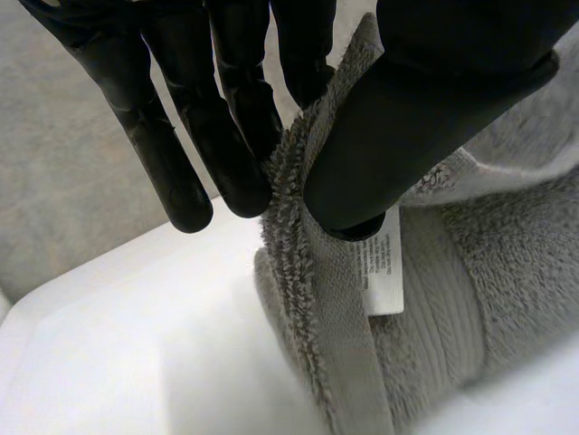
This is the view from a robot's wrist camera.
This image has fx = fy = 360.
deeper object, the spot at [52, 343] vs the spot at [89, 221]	The spot at [89, 221]
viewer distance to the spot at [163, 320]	0.408 m
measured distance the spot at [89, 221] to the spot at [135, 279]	0.187 m
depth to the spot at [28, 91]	0.532 m
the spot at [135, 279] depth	0.504 m
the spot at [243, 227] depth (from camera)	0.541 m
